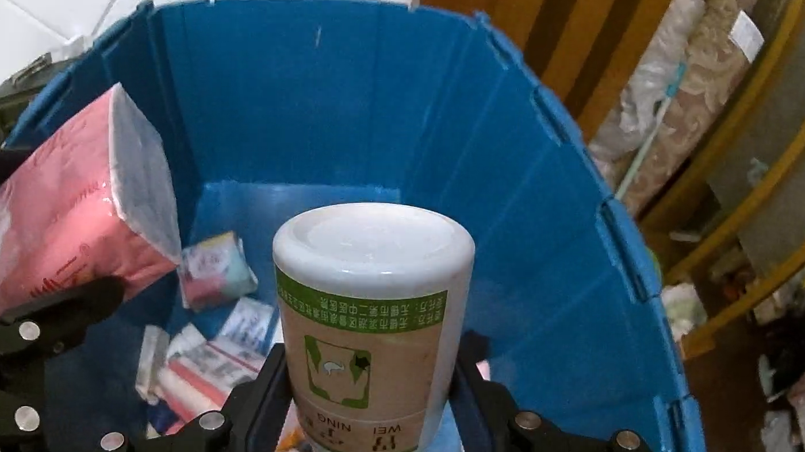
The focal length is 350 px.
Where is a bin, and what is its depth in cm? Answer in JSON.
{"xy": [283, 109], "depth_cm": 42.0}
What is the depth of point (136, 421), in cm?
25.6
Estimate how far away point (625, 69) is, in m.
0.503
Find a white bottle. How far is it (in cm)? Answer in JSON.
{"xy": [372, 279], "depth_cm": 7.5}
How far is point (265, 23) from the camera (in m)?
0.329
